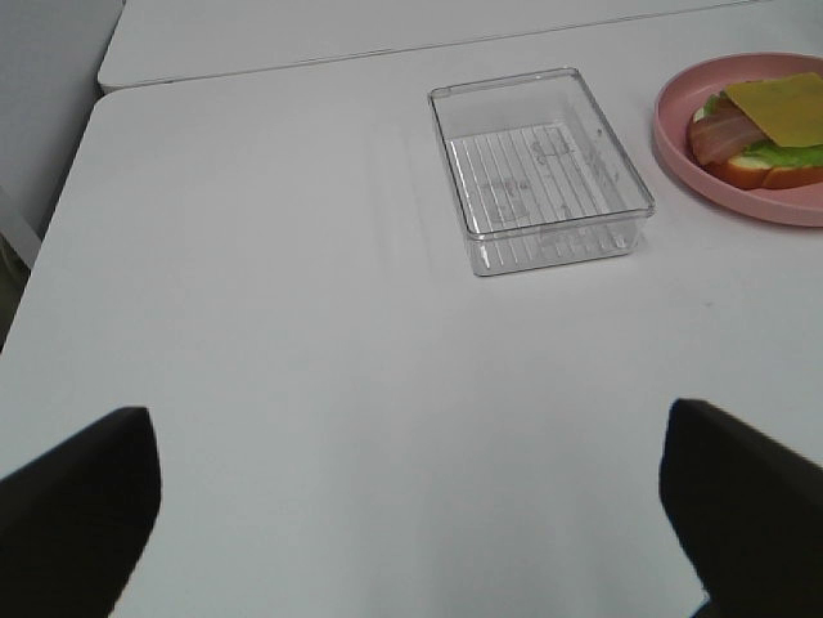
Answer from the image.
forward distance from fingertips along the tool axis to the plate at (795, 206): 35 centimetres
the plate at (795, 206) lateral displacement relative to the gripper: right 28 centimetres
